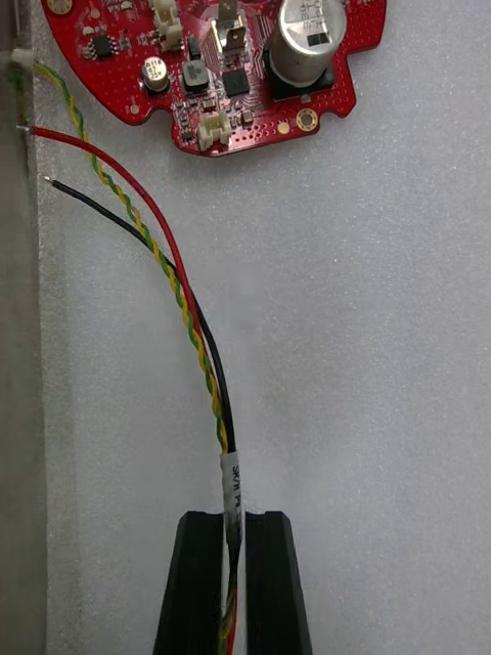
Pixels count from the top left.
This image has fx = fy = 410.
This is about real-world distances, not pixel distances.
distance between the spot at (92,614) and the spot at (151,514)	4.1 cm
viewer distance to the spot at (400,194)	11.5 cm
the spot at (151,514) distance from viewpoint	12.7 cm
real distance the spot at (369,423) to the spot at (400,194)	6.7 cm
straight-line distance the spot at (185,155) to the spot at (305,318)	5.8 cm
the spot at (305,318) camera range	11.9 cm
